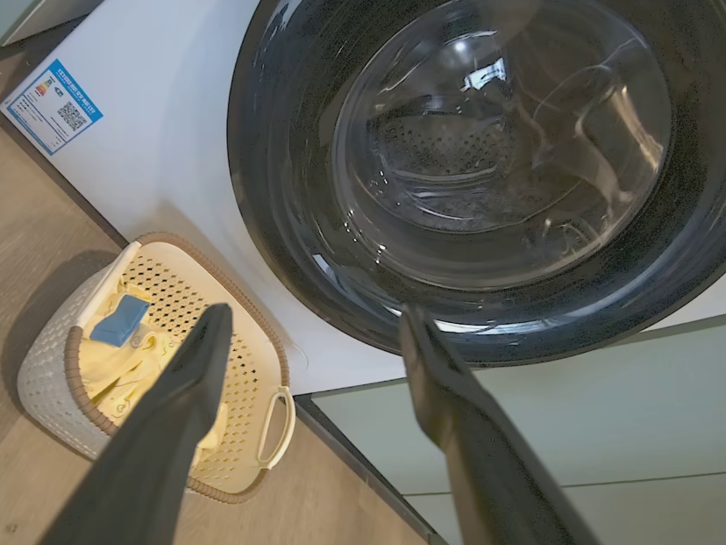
<question>How far away from the viewer does the point at (682,190) sit?</question>
<answer>It's 42.6 cm away.</answer>
<question>Next: the point at (164,175) or the point at (193,511), which is closer to the camera?</question>
<answer>Should be the point at (164,175).</answer>
<question>Please tell me whether the point at (288,125) or the point at (385,366) is farther from the camera.</question>
<answer>The point at (385,366).</answer>
<question>nearer the camera? the point at (642,312) or the point at (367,509)</question>
<answer>The point at (642,312) sits closer.</answer>
<question>how far between the point at (385,366) and the point at (193,511)</question>
<answer>Around 33.7 cm, point to point.</answer>
<question>Please determine how far apart the point at (164,175) and the point at (642,312) are.</question>
<answer>Straight line: 54.6 cm.</answer>
<question>The point at (288,125) and the point at (367,509): distance?</question>
<answer>Best guess: 92.7 cm.</answer>
